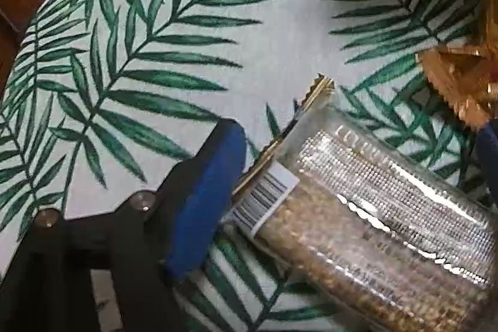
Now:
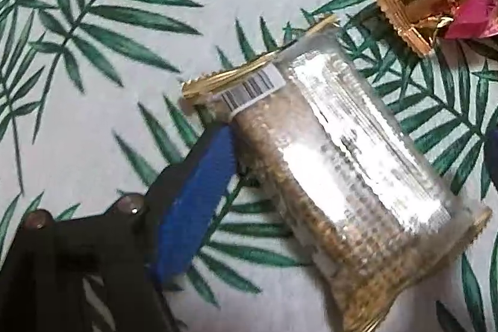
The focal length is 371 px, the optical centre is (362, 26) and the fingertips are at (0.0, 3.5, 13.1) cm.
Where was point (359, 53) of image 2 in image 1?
[409, 134]
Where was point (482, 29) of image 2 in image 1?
out of view
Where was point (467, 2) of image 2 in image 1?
out of view
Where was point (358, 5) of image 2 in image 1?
[405, 76]
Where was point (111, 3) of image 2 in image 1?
[129, 87]
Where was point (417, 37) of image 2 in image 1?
[475, 109]
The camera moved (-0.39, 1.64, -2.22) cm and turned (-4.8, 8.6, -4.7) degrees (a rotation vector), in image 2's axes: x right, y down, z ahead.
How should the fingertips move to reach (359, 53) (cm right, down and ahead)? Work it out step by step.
Match in image 1: (409, 134)
Lens distortion: small
With the camera's turn undone = (409, 134) rotated by (4.8, -8.6, 4.7) degrees = (345, 102)
Parallax in y = 102 - 53 = 49 px
Pixels from centre = 102 - 26 = 76 px
Depth = (focal length · move down - pixels from centre · move ahead) / parallax = (371 · 1.64 - 76 · (-2.22)) / 49 = (608.44 - (-168.72)) / 49 = 777.16 / 49 = 15.9 cm
Right of the camera = (x - centre x) · depth / focal length = (359 - 362) · 15.9 / 371 = -0.1 cm
Down from the camera = (y - centre y) · depth / focal length = (53 - 26) · 15.9 / 371 = 1.2 cm
From the fingertips = (right, down, depth) - fingertips = (-0.1, 1.2, 15.9) - (0.0, 3.5, 13.1) = (-0.1, -2.3, 2.8) cm
Would the fingertips close on that exact spot? no
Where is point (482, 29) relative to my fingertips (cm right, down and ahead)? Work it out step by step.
Match in image 1: out of view, so can't triangulate
Depth ≈ 14.7 cm
Right of the camera = (x - centre x) · depth / focal length = (482 - 362) · 14.7 / 371 = 4.8 cm
Down from the camera = (y - centre y) · depth / focal length = (29 - 26) · 14.7 / 371 = 0.1 cm
From the fingertips = (right, down, depth) - fingertips = (4.8, 0.1, 14.7) - (0.0, 3.5, 13.1) = (4.8, -3.4, 1.6) cm
Would the fingertips close on that exact spot? no
